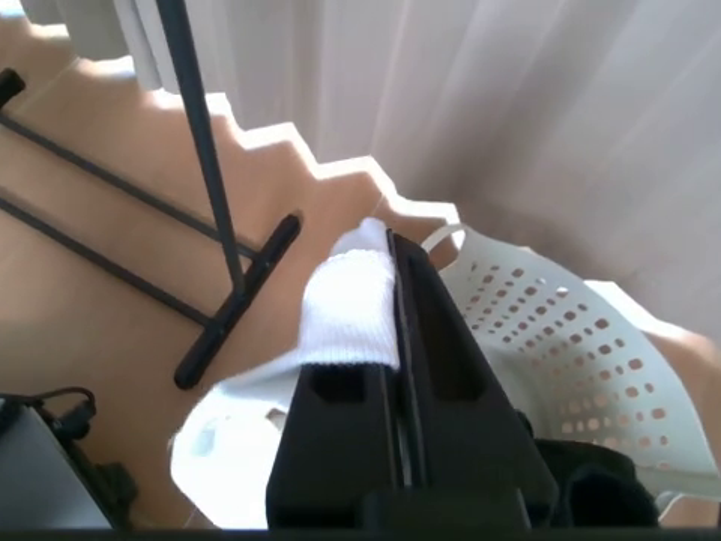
checking depth order, the surface at [657, 459] or the surface at [102, 38] nearer the camera? The surface at [657, 459].
Find the depth of the surface at [642, 314]. I'd estimate 104.4 cm.
Distance of the surface at [84, 29] from the lens? 106.9 cm.
160 cm: is the surface at [21, 203] farther than that from the camera? True or false? false
Next: the surface at [669, 173] or the surface at [18, 84], which is closer to the camera? Going with the surface at [669, 173].
How long would a straight line from the surface at [21, 203] to the surface at [102, 38] be? Around 42.4 cm.
